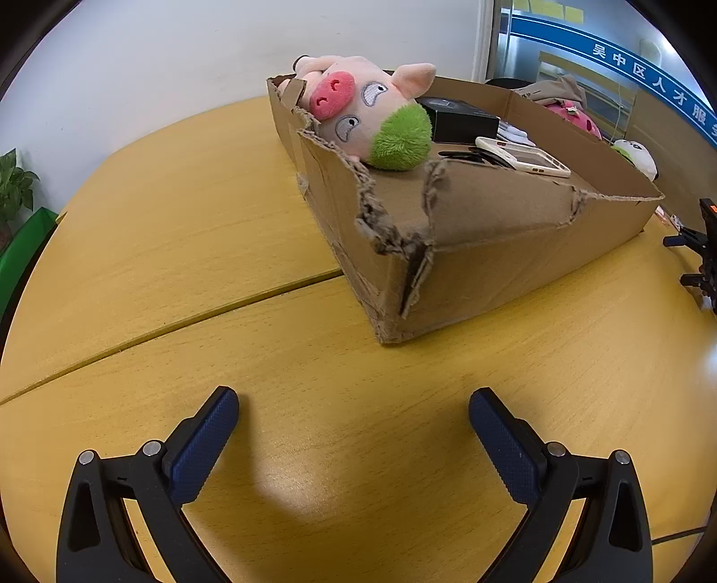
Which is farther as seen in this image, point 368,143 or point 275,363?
point 368,143

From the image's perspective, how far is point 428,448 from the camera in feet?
0.33

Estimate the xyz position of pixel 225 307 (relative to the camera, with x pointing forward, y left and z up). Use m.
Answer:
(0.144, 0.073, 0.001)

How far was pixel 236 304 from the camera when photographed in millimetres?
145

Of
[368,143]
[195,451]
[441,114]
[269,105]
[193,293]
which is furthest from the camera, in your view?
[269,105]

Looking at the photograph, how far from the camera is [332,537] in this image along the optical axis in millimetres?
80

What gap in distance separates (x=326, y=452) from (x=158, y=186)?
1.127ft

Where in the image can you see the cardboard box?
(492, 251)

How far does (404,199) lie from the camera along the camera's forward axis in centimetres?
19.2

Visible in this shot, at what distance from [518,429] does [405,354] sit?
66 mm

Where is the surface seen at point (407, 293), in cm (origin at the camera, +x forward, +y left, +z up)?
(9.5, -1.8, 0.6)

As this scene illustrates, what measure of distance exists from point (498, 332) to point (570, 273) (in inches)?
3.82

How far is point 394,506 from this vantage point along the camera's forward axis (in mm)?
88

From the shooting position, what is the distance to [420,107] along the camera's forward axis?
185 mm

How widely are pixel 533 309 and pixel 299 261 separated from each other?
0.15m

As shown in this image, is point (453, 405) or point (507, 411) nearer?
point (507, 411)

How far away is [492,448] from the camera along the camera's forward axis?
82 mm

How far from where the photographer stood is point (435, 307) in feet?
0.36
